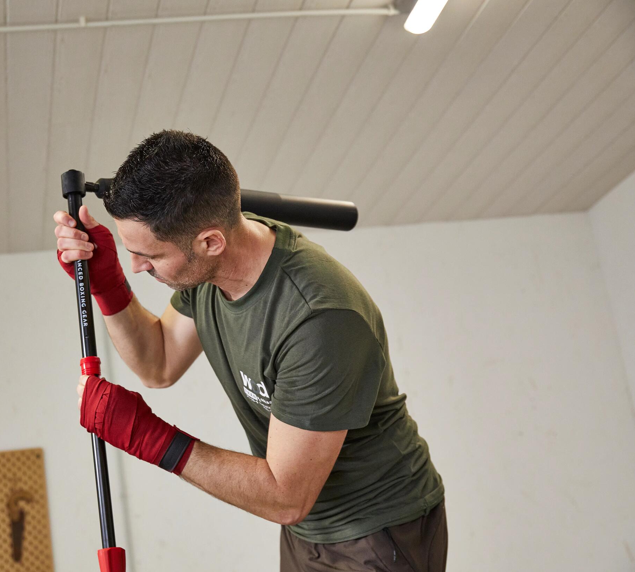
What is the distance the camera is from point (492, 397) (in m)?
3.32

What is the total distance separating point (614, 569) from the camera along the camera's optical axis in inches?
127

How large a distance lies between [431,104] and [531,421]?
5.46ft

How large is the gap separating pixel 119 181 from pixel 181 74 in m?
1.01

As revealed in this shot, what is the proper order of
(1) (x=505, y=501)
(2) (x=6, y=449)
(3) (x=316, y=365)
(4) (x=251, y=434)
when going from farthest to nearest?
1. (1) (x=505, y=501)
2. (2) (x=6, y=449)
3. (4) (x=251, y=434)
4. (3) (x=316, y=365)

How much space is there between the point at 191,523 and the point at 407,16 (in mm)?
2101

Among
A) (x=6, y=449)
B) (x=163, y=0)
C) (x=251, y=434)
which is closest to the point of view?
(x=251, y=434)

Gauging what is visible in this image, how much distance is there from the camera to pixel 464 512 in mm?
3170

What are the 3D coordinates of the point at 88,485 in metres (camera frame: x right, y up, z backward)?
(-0.92, -0.80, -2.78)

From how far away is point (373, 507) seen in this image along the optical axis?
1.47 meters

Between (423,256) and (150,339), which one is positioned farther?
(423,256)

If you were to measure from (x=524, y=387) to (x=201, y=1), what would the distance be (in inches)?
92.3

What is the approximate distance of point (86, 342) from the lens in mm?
1314

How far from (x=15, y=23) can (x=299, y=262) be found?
3.69 ft

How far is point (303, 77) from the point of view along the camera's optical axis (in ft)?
7.45

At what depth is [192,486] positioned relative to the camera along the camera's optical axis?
2929 mm

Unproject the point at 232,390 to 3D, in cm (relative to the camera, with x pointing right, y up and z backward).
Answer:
(-19, -23, -155)

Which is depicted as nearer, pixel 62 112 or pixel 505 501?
pixel 62 112

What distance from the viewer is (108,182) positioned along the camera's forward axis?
4.43 feet

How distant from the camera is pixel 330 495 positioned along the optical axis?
58.5 inches

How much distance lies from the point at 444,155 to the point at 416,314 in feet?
2.71

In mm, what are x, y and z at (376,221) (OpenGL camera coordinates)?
(281, 309, -3316)

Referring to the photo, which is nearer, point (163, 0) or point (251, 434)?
point (251, 434)
